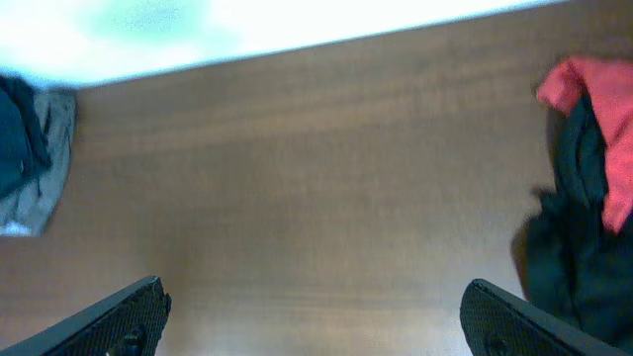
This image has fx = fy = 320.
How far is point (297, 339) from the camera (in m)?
0.449
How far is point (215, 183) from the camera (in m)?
0.522
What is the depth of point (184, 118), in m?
0.559
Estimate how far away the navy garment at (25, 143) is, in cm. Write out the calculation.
Real size ~ 18.0 cm
Opposite edges: (25, 83), (25, 183)
Apparent size = 183 - 83 = 100 px
Depth = focal length * real size / apparent size = 320 * 18.0 / 100 = 57.6 cm
